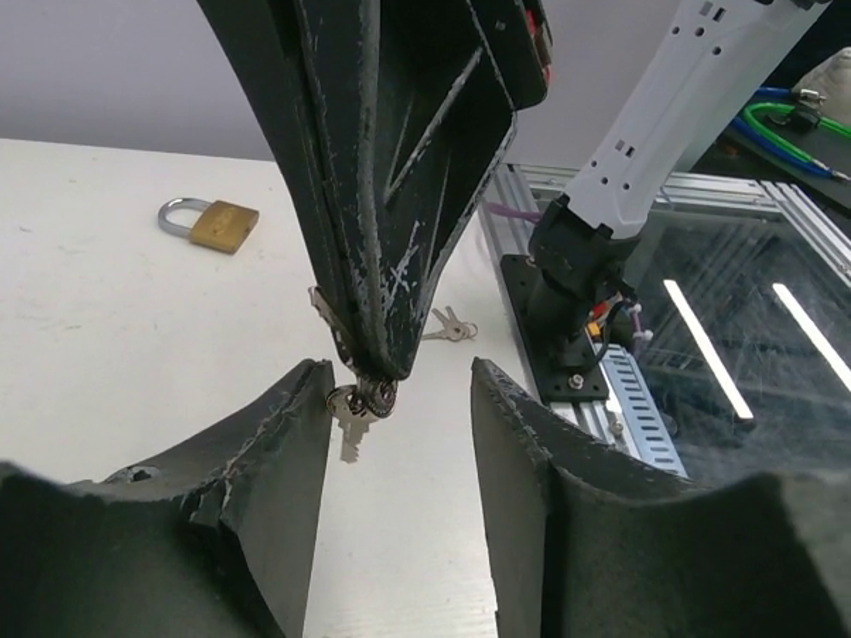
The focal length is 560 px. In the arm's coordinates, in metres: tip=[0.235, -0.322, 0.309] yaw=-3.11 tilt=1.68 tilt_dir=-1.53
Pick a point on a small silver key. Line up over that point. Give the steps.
Small silver key: pixel (347, 408)
Where the gripper would land: (399, 371)
Error right in the image ≈ -0.014 m
Error up in the image ≈ -0.024 m
Image right, in the arm's axes = (cos(yaw), sin(yaw)) = (cos(-3.11), sin(-3.11)) = (-1.000, -0.032)
Image up, in the arm's axes = (-sin(yaw), cos(yaw)) = (0.032, -1.000)
Move = error right × image right + error up × image up = -0.014 × (-1.000, -0.032) + (-0.024) × (0.032, -1.000) = (0.013, 0.024) m
Target = tip + move = (0.235, -0.322) + (0.013, 0.024) = (0.248, -0.298) m
Distance to move = √(0.013² + 0.024²) = 0.027 m
Lined up before the move (within 0.02 m)? 0.027 ≥ 0.02, so no
